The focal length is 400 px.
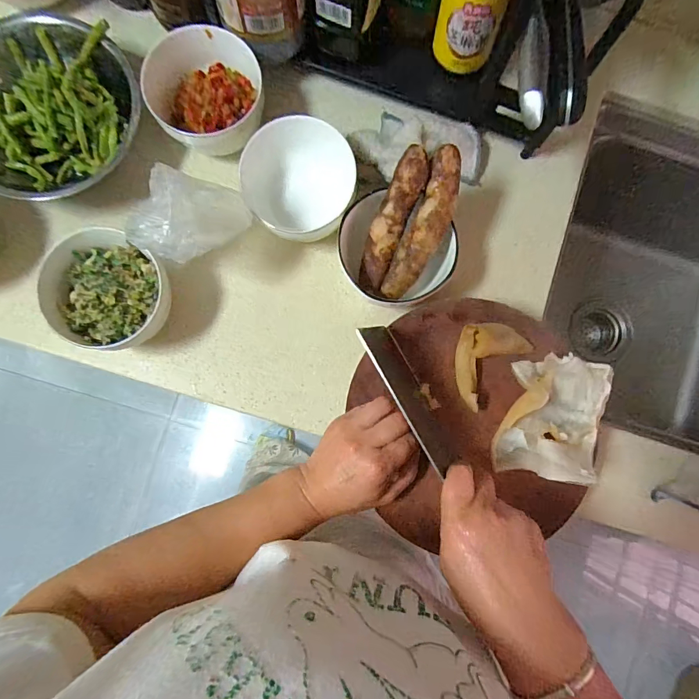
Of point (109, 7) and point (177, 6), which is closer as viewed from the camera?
point (177, 6)

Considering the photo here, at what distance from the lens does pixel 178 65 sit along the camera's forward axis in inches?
17.34

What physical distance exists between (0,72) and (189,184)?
25.8 centimetres

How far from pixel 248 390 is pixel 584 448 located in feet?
1.104

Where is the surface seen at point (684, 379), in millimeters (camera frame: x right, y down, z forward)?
(561, 55, 649)

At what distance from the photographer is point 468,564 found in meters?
0.264

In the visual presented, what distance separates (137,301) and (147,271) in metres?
0.031

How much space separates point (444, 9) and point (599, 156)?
0.380 metres

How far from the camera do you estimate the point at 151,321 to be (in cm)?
38.5

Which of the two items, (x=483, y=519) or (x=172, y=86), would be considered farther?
(x=172, y=86)

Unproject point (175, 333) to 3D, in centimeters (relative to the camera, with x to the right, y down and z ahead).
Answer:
(-18.4, -1.3, 43.9)

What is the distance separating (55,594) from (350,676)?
0.217 meters

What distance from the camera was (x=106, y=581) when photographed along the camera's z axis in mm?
271

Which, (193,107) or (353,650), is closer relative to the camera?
(353,650)

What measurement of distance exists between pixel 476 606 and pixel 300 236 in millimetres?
354

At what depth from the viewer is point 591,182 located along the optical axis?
26.64 inches

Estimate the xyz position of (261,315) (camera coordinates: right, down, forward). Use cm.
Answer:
(-9.3, -3.2, 44.1)

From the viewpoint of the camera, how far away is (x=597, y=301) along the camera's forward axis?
70.7 centimetres

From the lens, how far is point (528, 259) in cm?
45.7

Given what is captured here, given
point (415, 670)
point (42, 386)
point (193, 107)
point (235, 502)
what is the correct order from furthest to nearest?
1. point (42, 386)
2. point (193, 107)
3. point (235, 502)
4. point (415, 670)

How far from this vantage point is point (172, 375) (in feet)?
1.401

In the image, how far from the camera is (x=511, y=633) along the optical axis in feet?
0.780

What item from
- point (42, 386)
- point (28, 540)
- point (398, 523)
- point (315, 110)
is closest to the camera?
point (398, 523)
